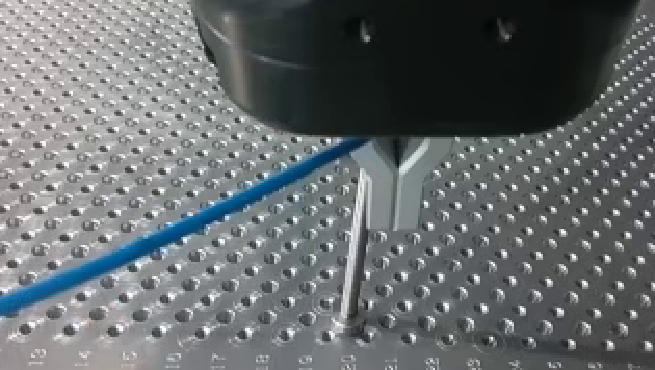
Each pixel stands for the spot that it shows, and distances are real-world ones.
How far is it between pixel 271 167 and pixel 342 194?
0.166ft

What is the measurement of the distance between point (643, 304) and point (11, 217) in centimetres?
34.7

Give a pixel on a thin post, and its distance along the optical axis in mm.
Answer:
(350,269), 286 mm

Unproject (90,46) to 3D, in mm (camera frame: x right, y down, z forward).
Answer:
(-186, -109, 504)

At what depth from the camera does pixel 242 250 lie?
1.135 feet

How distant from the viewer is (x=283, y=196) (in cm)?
38.1

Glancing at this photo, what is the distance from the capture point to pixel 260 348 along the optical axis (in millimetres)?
299

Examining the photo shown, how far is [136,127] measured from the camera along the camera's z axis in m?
0.425

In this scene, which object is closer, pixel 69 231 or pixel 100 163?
pixel 69 231

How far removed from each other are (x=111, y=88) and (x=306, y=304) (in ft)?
0.792

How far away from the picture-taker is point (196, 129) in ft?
1.407

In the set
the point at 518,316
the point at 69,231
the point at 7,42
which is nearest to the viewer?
the point at 518,316

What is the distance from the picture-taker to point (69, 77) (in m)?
0.467

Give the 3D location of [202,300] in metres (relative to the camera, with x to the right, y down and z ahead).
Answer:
(-0.063, 0.058, 0.320)

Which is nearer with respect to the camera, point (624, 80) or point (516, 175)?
point (516, 175)

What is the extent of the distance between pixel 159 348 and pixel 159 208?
0.315 ft

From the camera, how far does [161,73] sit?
1.577 ft

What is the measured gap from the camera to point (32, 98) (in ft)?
1.454
